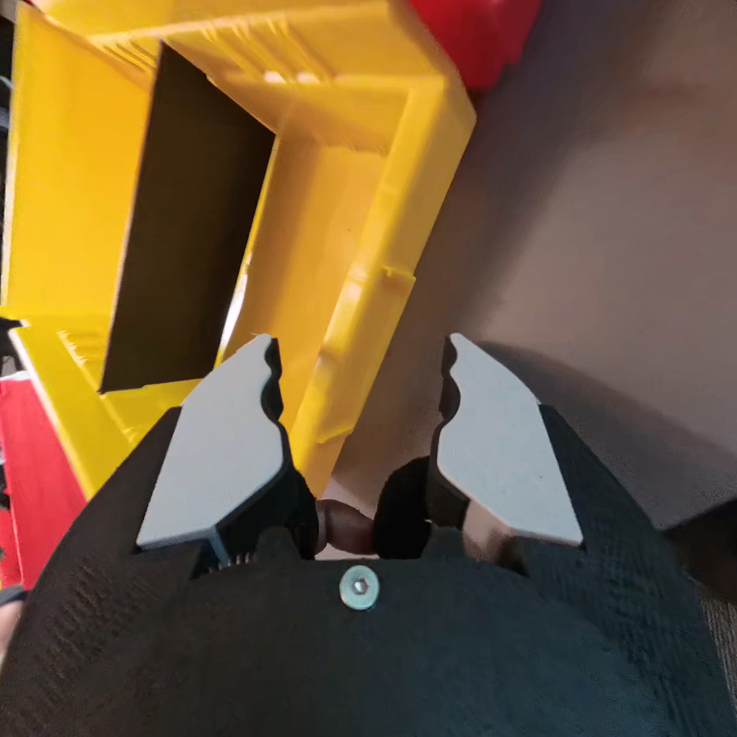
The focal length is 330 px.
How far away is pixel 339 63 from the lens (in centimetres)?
11.5

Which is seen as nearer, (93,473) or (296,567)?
(296,567)

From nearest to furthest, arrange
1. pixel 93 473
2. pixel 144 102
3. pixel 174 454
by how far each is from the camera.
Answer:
1. pixel 174 454
2. pixel 93 473
3. pixel 144 102

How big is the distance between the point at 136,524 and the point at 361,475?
0.474 ft

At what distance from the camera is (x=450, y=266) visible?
15.7 centimetres

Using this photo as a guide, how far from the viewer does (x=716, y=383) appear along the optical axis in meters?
0.109

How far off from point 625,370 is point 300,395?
170 millimetres

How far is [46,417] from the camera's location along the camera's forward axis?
354 millimetres

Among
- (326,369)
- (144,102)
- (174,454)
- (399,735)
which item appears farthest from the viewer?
(144,102)

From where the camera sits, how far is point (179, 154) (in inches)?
6.97

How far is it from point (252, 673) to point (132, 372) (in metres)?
0.223

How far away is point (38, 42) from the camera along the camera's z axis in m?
0.202

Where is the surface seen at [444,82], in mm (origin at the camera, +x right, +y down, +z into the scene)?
(23, -89, 100)

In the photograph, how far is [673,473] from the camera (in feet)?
0.382

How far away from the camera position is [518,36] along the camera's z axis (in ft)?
0.344

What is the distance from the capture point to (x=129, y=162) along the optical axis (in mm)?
261

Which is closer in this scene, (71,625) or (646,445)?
(71,625)

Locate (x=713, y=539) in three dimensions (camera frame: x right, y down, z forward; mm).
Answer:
(654, 322, 645)

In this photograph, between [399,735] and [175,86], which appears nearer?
[399,735]

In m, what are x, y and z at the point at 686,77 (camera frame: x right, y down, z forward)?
(0.105, -0.096, 0.108)

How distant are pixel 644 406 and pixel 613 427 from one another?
12mm

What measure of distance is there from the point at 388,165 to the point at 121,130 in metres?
0.268

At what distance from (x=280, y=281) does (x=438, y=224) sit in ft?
0.368
